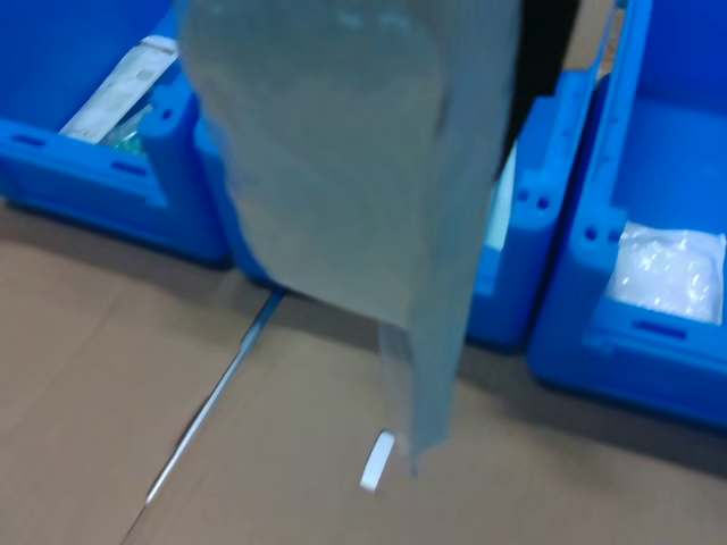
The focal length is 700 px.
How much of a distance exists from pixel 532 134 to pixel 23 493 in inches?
12.66

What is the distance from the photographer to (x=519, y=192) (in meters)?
0.26

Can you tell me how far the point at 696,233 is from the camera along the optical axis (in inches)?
14.63

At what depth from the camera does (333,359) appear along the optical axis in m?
0.34

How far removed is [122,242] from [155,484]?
0.15 metres

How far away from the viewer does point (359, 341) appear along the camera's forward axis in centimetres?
35.0

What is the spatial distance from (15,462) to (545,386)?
0.24m

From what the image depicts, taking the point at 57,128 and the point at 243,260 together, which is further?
the point at 57,128

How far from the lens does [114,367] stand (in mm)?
336

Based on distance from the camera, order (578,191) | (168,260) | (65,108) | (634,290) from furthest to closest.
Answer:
(65,108), (168,260), (634,290), (578,191)

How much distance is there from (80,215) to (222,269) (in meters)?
0.08

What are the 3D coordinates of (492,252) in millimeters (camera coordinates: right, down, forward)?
(55, -8, 309)

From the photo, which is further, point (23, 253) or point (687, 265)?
point (23, 253)

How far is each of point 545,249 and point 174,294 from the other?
19.7 centimetres

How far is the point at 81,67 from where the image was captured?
429 mm

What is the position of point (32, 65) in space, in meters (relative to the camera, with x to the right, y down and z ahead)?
(-0.187, -0.116, 0.397)

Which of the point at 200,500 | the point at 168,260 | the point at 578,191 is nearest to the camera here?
the point at 578,191

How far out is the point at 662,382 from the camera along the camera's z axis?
291 mm

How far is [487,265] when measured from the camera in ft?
1.00

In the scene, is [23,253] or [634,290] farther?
[23,253]

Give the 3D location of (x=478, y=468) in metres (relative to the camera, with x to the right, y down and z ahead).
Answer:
(0.048, 0.085, 0.305)

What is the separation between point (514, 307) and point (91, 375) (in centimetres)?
19.8

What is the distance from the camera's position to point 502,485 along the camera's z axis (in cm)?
30.0
